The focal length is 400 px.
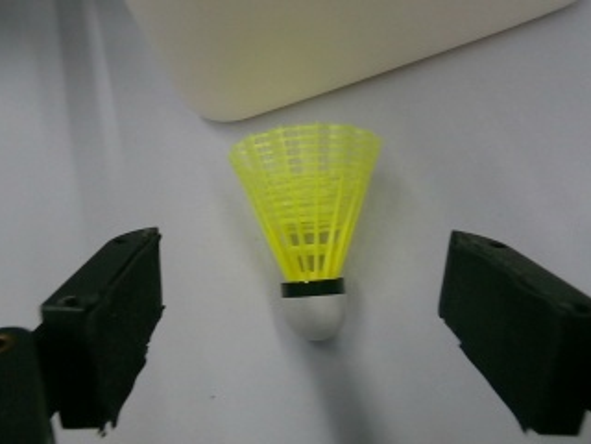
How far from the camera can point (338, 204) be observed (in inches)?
6.26

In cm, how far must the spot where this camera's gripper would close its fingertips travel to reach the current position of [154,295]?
4.1

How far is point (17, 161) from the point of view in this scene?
0.743ft

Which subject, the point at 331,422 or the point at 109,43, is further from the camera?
the point at 109,43

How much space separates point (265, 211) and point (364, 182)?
0.138 feet

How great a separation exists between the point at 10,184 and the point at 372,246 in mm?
207

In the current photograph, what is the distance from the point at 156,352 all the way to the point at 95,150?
124mm

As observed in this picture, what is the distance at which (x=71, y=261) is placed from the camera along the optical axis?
0.198 metres

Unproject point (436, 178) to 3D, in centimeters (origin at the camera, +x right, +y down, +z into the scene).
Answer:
(6.8, -2.1, 20.3)

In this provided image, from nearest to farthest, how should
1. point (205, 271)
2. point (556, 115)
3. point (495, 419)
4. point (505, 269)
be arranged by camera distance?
point (505, 269) → point (495, 419) → point (205, 271) → point (556, 115)

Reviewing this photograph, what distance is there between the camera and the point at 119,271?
0.240 feet

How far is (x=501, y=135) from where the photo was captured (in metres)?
0.210

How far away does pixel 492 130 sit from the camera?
0.695 ft

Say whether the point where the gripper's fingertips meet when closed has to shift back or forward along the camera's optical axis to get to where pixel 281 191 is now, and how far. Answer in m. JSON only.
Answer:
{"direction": "forward", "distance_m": 0.046}

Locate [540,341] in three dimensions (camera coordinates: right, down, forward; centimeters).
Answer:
(4.1, 2.0, 7.1)

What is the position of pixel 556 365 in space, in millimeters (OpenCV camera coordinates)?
(42, 23, 69)

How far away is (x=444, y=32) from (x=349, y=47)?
0.052 m

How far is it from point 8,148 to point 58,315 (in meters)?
0.228

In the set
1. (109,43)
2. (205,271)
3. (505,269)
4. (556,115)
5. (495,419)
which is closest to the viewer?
(505,269)

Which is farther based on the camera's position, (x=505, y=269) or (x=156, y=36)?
(x=156, y=36)

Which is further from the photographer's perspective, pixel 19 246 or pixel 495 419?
pixel 19 246

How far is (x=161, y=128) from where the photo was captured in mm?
229

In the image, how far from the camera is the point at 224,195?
207 mm

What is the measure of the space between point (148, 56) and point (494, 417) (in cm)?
26.7

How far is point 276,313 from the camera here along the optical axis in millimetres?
180

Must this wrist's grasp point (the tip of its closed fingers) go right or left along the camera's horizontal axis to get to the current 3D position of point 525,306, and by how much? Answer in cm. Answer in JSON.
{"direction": "right", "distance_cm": 4.1}

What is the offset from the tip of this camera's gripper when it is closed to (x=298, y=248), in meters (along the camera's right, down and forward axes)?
(0.002, 0.004, 0.048)
